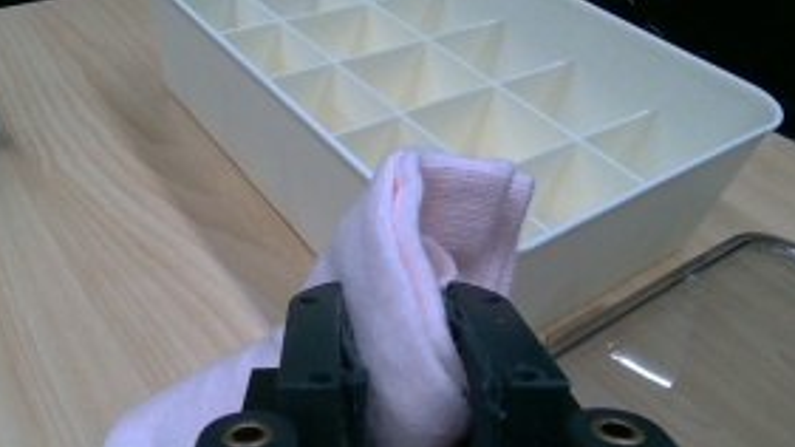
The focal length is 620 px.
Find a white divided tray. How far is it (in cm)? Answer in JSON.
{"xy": [609, 128], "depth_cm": 29.5}
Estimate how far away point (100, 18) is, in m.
0.453
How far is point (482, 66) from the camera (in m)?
0.381
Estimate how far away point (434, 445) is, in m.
0.081
